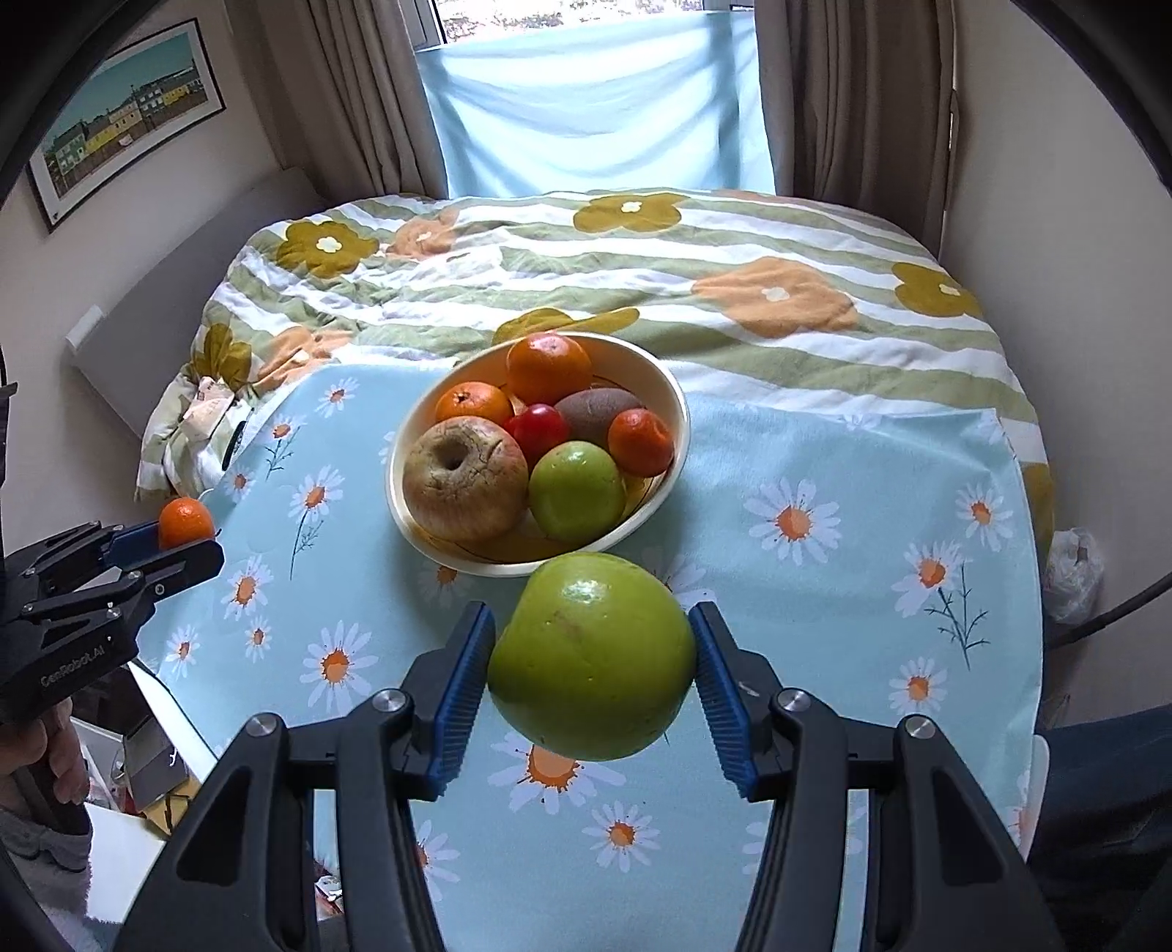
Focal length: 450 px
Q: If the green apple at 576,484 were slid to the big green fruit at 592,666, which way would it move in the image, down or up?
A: Down
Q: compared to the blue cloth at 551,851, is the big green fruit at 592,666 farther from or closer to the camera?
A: Closer
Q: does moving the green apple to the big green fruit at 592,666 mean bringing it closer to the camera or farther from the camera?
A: Closer
